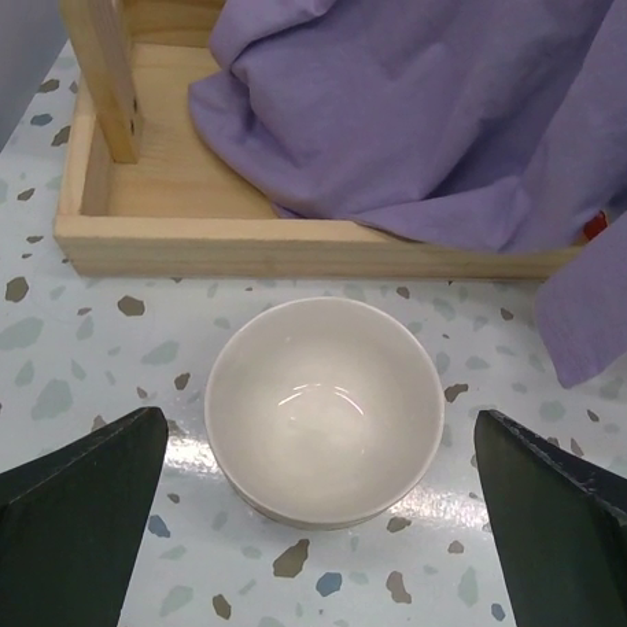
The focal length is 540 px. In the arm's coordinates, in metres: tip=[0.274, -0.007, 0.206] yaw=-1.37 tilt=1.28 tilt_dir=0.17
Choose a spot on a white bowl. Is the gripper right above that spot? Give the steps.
White bowl: pixel (327, 397)
Where the gripper would land: (298, 496)
Offset right in the picture ≈ 0.014 m
Offset up in the picture ≈ 0.059 m
Picture right, in the arm's axes = (cos(yaw), sin(yaw)) = (cos(-1.37), sin(-1.37)) = (0.199, -0.980)
Picture up, in the arm's axes = (-sin(yaw), cos(yaw)) = (0.980, 0.199)
Move = offset right * picture right + offset up * picture up = 0.014 * (0.199, -0.980) + 0.059 * (0.980, 0.199) = (0.061, -0.002) m
Target = tip + move = (0.274, -0.007) + (0.061, -0.002) = (0.335, -0.009) m
Distance to move = sqrt(0.061^2 + (-0.002)^2) = 0.061 m
Lined up (within 0.02 m)? 0.061 >= 0.02, so no
